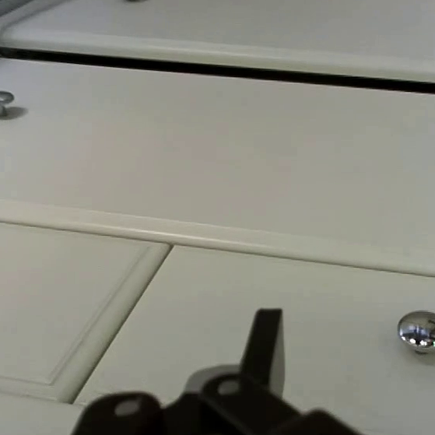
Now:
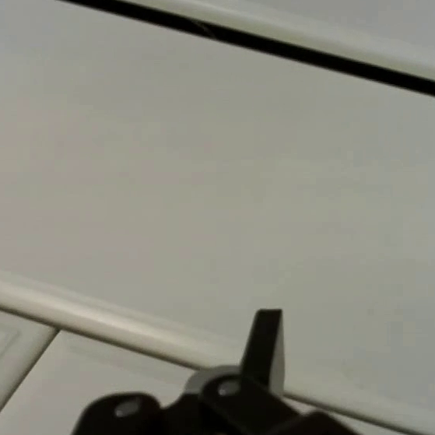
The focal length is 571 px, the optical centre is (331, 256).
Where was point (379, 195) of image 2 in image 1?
[379, 152]
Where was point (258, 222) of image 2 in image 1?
[295, 175]
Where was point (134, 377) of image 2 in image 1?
[231, 270]
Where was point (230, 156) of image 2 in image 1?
[268, 141]
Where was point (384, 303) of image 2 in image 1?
[392, 209]
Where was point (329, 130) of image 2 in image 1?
[336, 119]
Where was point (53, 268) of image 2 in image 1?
[161, 213]
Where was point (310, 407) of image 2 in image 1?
[350, 268]
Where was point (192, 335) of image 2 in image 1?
[263, 239]
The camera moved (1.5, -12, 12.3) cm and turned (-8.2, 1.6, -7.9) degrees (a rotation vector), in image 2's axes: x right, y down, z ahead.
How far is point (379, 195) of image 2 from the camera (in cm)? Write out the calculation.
In image 1: (379, 152)
Lens distortion: small
Corrected for the turn = (379, 152) rotated by (8.2, -1.6, 7.9) degrees = (385, 72)
Parallax in y = 72 - 195 = -123 px
Pixels from centre = 72 - 256 = -184 px
Depth = (focal length × move down - pixels from centre × move ahead) / parallax = (571 × (-12) - (-184) × 12.3) / (-123) = (-6852 - (-2263.2)) / (-123) = -4588.8 / (-123) = 37.3 cm
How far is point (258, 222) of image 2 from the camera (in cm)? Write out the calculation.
In image 1: (295, 175)
Lens distortion: small
Corrected for the turn = (295, 175) rotated by (8.2, -1.6, 7.9) degrees = (295, 84)
Parallax in y = 84 - 222 = -138 px
Pixels from centre = 84 - 256 = -172 px
Depth = (focal length × move down - pixels from centre × move ahead) / parallax = (571 × (-12) - (-172) × 12.3) / (-138) = (-6852 - (-2115.6)) / (-138) = -4736.4 / (-138) = 34.3 cm
